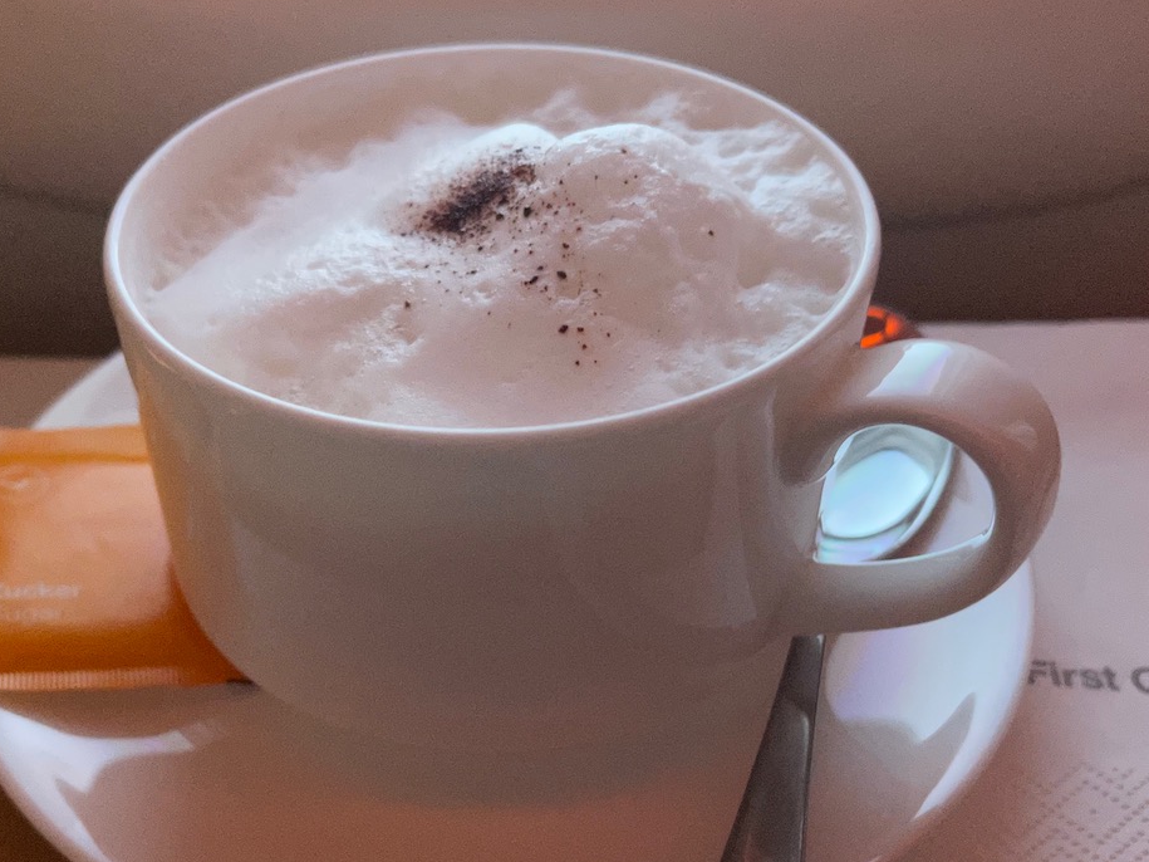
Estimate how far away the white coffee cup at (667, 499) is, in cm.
16.1
